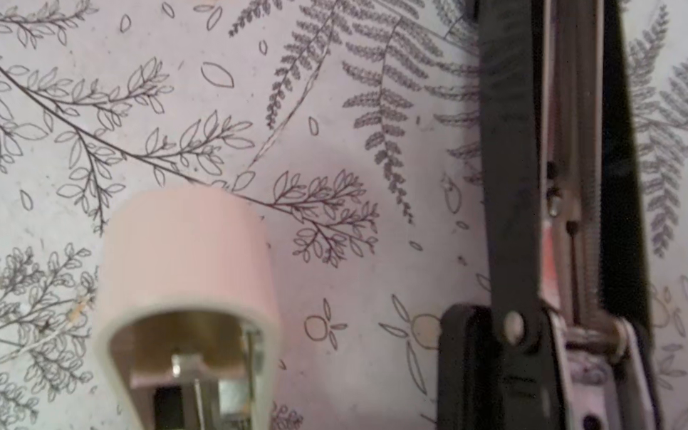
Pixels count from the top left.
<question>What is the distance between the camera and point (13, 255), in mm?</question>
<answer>105 mm.</answer>
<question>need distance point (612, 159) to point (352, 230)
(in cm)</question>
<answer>5.5 cm.</answer>
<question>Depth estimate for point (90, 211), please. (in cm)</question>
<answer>11.2 cm.</answer>
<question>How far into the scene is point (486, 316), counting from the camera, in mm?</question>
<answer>122 mm.</answer>
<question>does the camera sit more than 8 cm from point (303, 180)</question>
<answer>Yes.</answer>
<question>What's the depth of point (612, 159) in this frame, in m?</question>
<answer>0.118 m.</answer>
